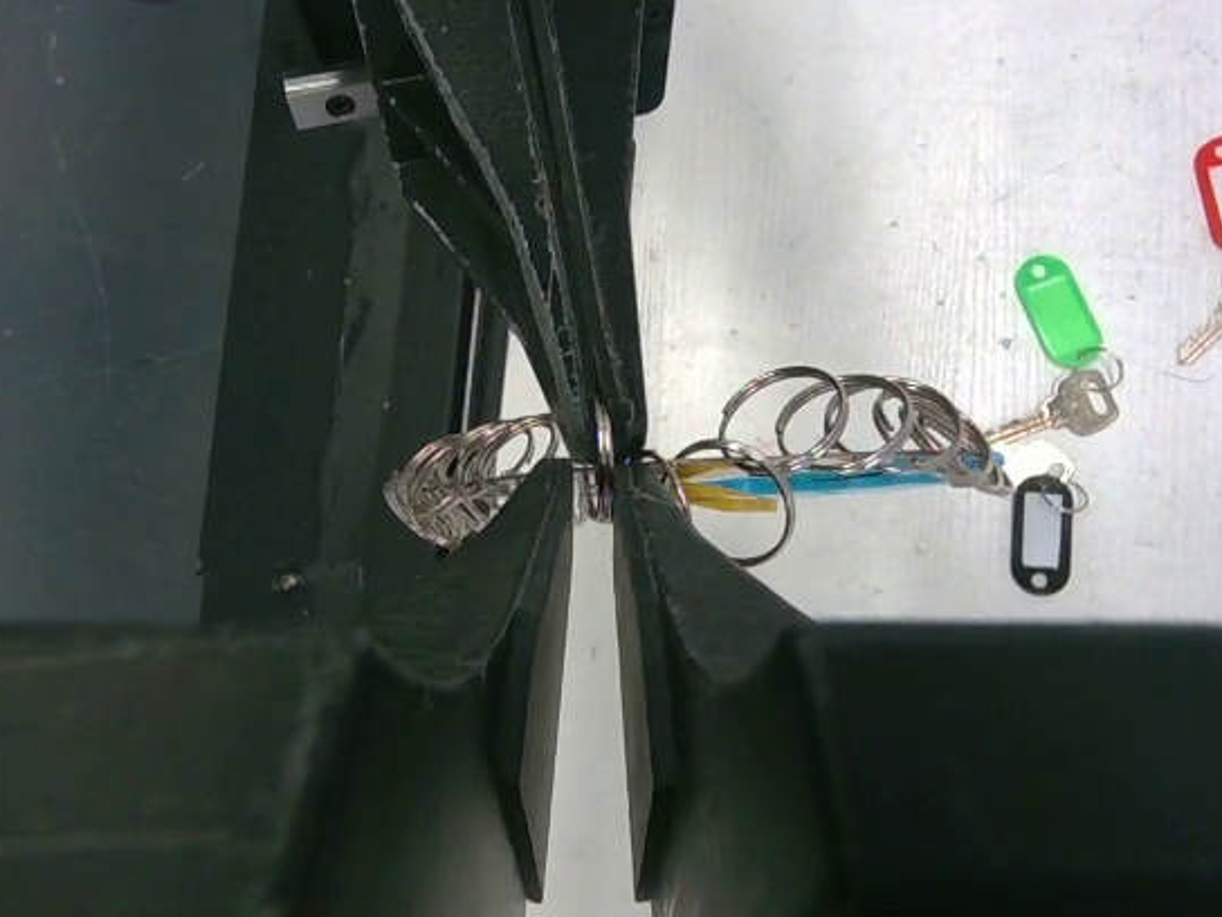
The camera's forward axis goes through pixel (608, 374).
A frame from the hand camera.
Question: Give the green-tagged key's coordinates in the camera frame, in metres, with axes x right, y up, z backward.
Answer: (0.187, 0.026, -0.363)

